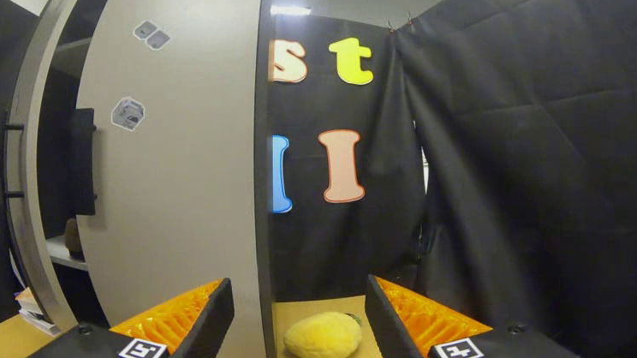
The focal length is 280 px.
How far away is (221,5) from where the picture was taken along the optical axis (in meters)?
0.299

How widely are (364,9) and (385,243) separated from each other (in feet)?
4.199

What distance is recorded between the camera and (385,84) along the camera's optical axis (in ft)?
3.632

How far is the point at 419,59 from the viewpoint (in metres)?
1.000

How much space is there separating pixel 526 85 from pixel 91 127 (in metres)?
0.949

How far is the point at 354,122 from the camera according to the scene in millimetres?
1033

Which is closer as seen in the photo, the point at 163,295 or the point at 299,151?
the point at 163,295

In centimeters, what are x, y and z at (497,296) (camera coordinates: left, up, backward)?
(-56.3, -42.0, -64.1)

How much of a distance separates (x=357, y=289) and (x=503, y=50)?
110.7 cm

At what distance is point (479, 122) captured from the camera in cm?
74.5

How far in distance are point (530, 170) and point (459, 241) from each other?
38.1 centimetres

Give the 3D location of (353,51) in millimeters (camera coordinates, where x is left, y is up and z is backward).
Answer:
(-159, 622, -1065)

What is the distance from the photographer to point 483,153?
74.8cm

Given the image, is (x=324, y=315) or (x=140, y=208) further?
(x=324, y=315)

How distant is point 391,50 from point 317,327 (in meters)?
1.264

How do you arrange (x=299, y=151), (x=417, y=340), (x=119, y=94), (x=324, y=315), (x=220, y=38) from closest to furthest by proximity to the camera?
(x=417, y=340), (x=119, y=94), (x=220, y=38), (x=324, y=315), (x=299, y=151)

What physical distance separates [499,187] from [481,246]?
216mm

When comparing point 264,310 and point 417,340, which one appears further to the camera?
point 264,310

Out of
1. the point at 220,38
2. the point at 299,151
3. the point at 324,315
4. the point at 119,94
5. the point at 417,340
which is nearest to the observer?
the point at 417,340

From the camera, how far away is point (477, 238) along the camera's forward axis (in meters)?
0.761

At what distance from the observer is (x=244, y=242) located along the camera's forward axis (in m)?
0.334

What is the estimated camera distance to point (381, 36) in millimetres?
1128

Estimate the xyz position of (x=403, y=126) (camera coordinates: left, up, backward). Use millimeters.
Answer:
(-353, 241, -1070)
